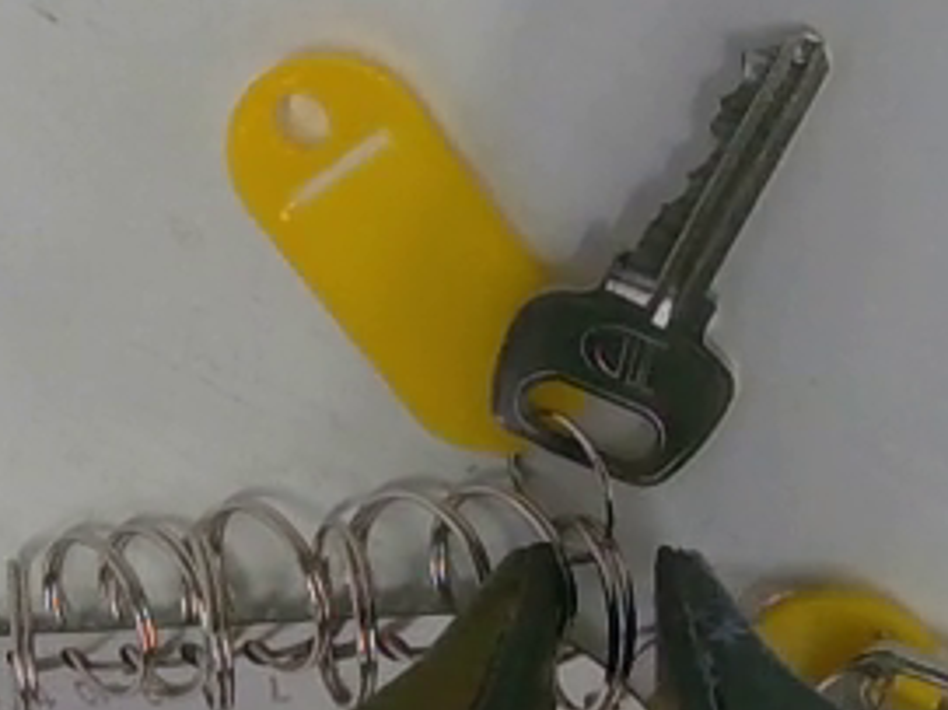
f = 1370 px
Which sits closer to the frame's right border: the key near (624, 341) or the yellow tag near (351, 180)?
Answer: The key.
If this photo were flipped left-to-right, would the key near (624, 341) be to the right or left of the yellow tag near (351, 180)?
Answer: Left.
